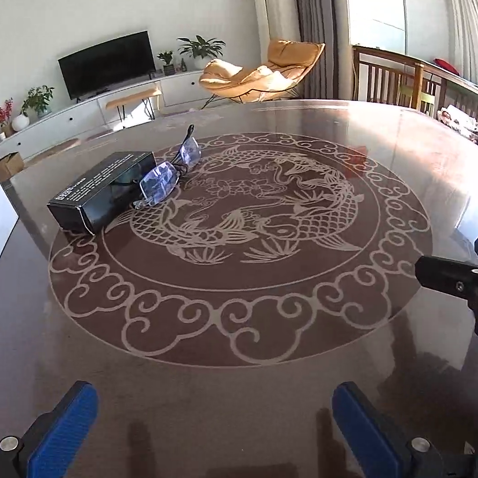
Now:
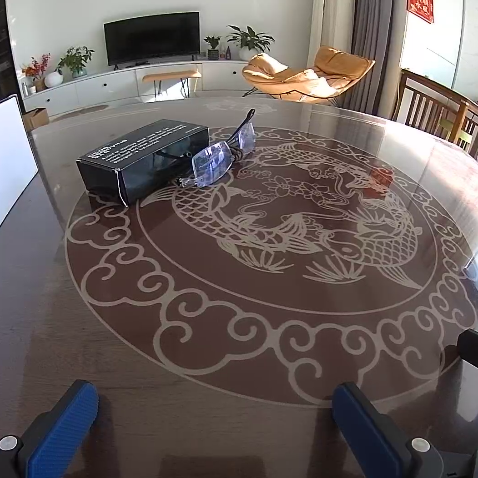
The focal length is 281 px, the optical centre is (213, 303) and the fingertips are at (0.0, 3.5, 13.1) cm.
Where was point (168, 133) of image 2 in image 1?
[119, 164]
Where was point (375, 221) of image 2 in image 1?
[313, 199]
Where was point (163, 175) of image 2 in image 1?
[121, 201]
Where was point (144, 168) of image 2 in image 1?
[103, 199]
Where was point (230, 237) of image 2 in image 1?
[178, 242]
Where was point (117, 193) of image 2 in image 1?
[83, 226]
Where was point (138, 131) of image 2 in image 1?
[95, 167]
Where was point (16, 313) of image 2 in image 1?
[17, 336]
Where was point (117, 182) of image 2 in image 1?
[81, 217]
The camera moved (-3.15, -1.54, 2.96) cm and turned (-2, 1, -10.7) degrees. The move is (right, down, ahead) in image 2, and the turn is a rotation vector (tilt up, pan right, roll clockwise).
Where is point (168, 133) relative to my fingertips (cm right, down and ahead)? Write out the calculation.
Match in image 1: (119, 164)
Lens distortion: too large to triangulate
Depth ≈ 20.5 cm
Right of the camera ≈ -3.8 cm
Down from the camera ≈ -14.5 cm
From the fingertips = (right, down, depth) − fingertips = (-3.8, -14.5, 20.5) − (0.0, 3.5, 13.1) = (-3.8, -18.0, 7.4) cm
Between the fingers? no
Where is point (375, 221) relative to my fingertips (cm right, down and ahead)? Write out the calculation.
Match in image 1: (313, 199)
Lens distortion: too large to triangulate
Depth ≈ 19.4 cm
Right of the camera ≈ 13.2 cm
Down from the camera ≈ -6.7 cm
From the fingertips = (right, down, depth) − fingertips = (13.2, -6.7, 19.4) − (0.0, 3.5, 13.1) = (13.2, -10.2, 6.3) cm
Between the fingers? no
